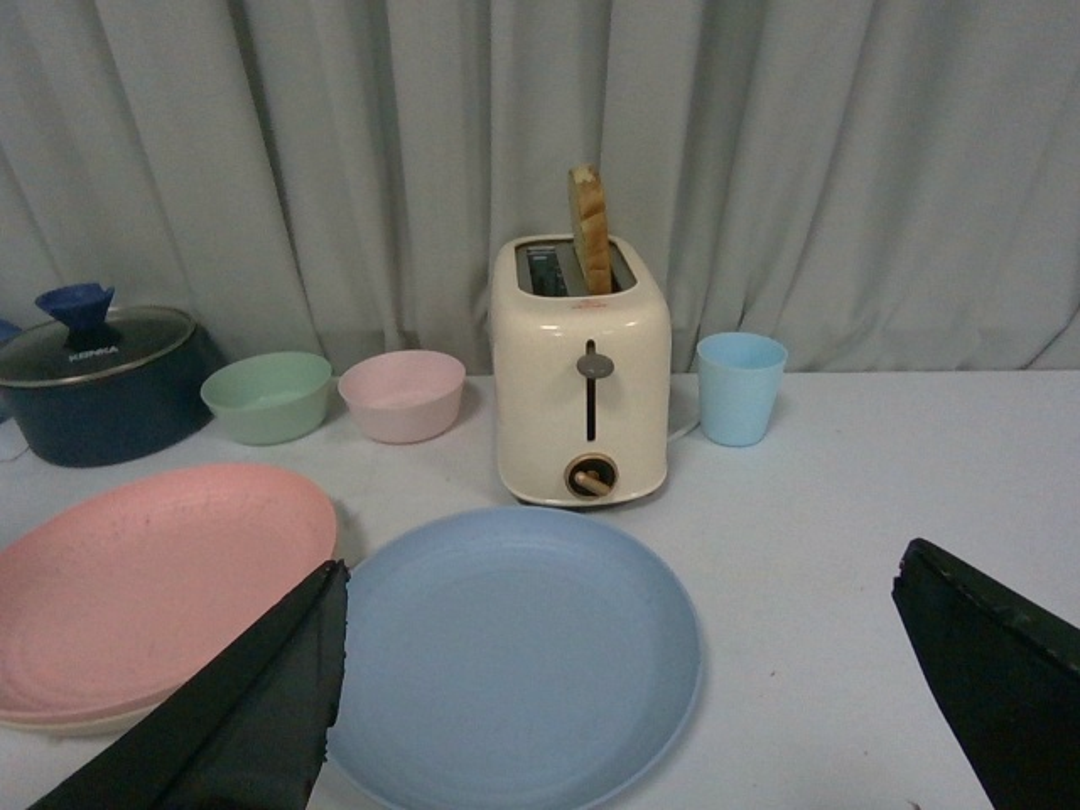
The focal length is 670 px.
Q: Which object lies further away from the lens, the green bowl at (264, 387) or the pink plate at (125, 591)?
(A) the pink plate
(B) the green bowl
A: B
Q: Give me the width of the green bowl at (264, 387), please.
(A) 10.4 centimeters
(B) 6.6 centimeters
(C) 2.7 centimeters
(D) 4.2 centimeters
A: A
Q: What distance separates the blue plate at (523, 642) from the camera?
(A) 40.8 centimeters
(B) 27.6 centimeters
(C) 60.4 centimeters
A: A
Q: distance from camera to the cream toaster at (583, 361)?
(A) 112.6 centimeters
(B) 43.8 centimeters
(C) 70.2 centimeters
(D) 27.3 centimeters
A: B
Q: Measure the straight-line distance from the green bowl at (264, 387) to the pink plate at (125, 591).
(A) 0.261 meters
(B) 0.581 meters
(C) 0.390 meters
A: A
